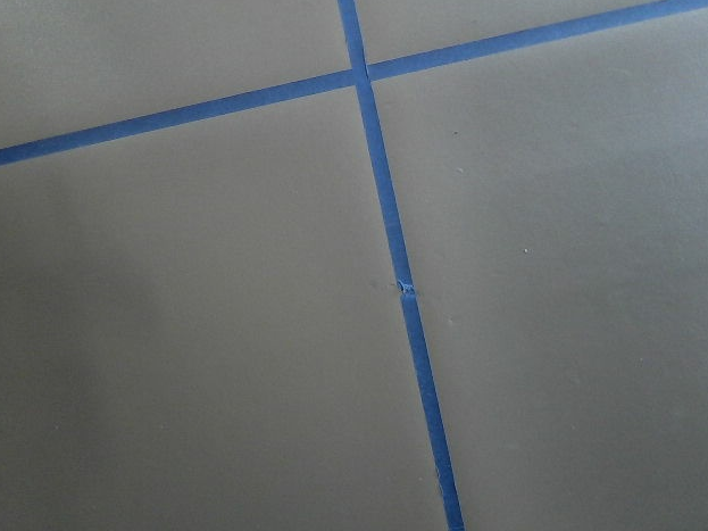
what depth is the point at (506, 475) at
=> 33.3 cm.
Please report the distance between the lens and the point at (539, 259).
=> 32.6 cm.
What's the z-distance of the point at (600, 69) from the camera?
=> 32.0 cm.
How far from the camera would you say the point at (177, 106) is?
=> 32.6 cm.
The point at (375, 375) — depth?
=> 33.2 cm.
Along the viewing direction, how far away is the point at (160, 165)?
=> 32.8 cm.
